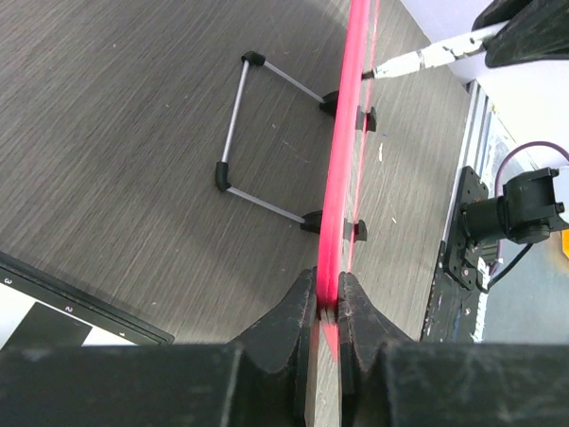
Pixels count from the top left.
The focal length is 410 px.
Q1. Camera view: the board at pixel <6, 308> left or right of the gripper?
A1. left

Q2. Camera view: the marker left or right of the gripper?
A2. right

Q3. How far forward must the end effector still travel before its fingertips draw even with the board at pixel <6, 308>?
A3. about 3.1 cm

